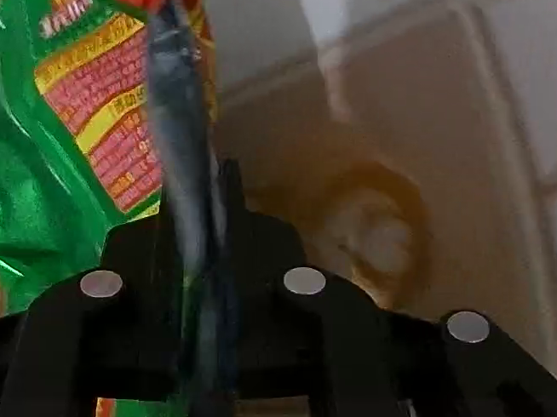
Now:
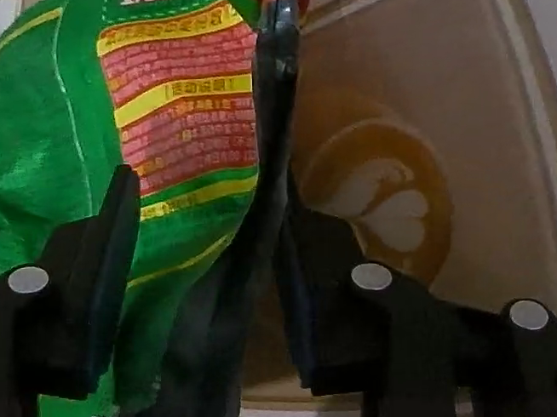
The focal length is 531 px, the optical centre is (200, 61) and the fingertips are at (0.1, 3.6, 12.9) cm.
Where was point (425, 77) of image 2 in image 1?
[405, 117]
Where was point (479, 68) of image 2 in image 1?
[455, 108]
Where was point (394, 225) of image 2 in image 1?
[381, 251]
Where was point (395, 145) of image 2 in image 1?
[379, 179]
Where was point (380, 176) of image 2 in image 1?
[366, 207]
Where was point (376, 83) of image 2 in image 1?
[360, 123]
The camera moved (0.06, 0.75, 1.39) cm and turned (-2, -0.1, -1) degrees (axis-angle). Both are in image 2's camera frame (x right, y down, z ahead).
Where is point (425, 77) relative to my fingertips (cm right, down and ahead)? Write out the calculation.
Same point in image 1: (405, 117)
Lens distortion: too large to triangulate
Depth by eye ≈ 12.0 cm
Right of the camera ≈ 5.4 cm
Down from the camera ≈ 0.4 cm
From the fingertips = (right, down, depth) - fingertips = (5.4, 0.4, 12.0) - (0.1, 3.6, 12.9) = (5.3, -3.2, -0.9) cm
Between the fingers? no
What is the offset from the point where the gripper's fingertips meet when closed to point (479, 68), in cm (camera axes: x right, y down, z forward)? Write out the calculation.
Same point in image 1: (455, 108)
Lens distortion: too large to triangulate
Depth by eye ≈ 11.1 cm
Right of the camera ≈ 6.5 cm
Down from the camera ≈ 0.2 cm
From the fingertips = (right, down, depth) - fingertips = (6.5, 0.2, 11.1) - (0.1, 3.6, 12.9) = (6.4, -3.4, -1.8) cm
Between the fingers? no
